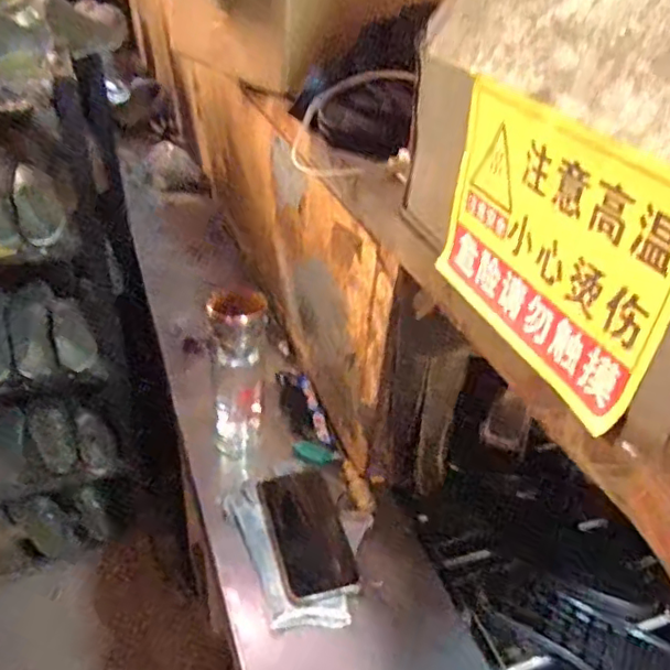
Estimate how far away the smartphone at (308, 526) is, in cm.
69.9
